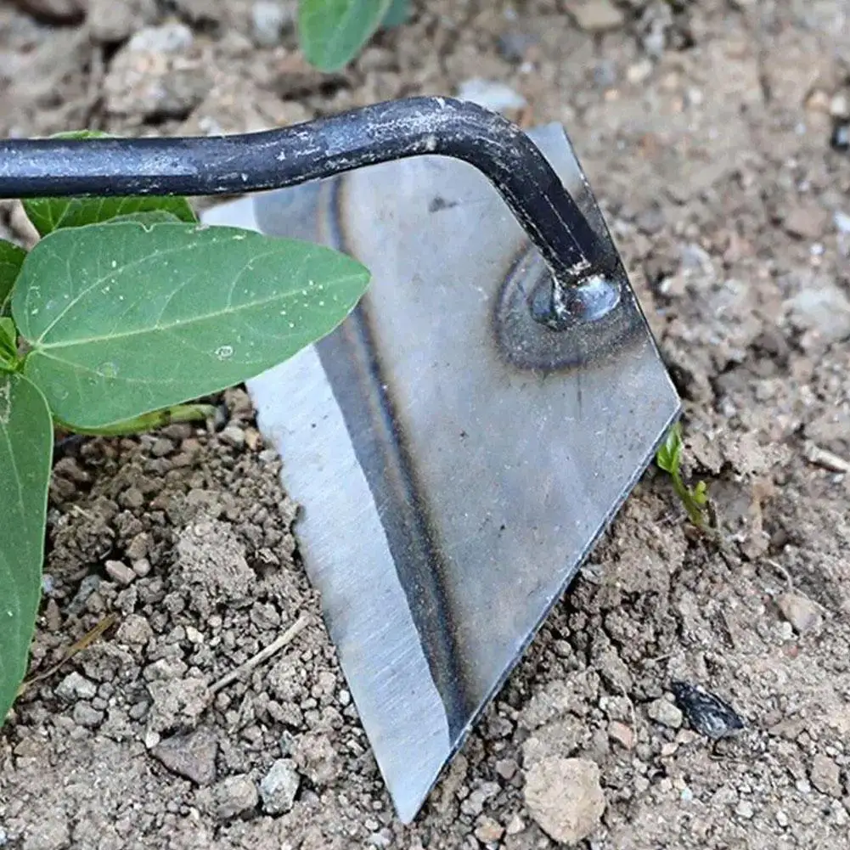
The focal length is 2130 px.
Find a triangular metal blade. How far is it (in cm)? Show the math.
Position in the image: (450, 441)
Edges: (408, 819), (455, 160)
Size in pixels = √((455 - 408)² + (819 - 160)²) = 661 px
Real size ≈ 14.2 cm
Distance from the camera = focal length · real size / size in pixels = 2130 · 14.2 / 661 = 45.8 cm
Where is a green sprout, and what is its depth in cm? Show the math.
Position in the image: (680, 487)
Edges: (667, 434), (707, 531)
Size in pixels = √((707 - 667)² + (531 - 434)²) = 105 px
Real size ≈ 2.3 cm
Distance from the camera = focal length · real size / size in pixels = 2130 · 2.3 / 105 = 46.7 cm
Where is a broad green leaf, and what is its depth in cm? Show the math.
Position in the image: (170, 313)
Edges: (22, 334), (366, 280)
Size in pixels = √((366 - 22)² + (334 - 280)²) = 348 px
Real size ≈ 6.8 cm
Distance from the camera = focal length · real size / size in pixels = 2130 · 6.8 / 348 = 41.6 cm
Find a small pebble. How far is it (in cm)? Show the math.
Position in the image: (189, 756)
Edges: (149, 747), (214, 762)
Size in pixels = √((214 - 149)² + (762 - 747)²) = 67 px
Real size ≈ 1.4 cm
Distance from the camera = focal length · real size / size in pixels = 2130 · 1.4 / 67 = 44.5 cm
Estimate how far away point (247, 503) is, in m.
0.469
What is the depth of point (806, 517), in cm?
47.7
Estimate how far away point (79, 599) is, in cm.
45.8
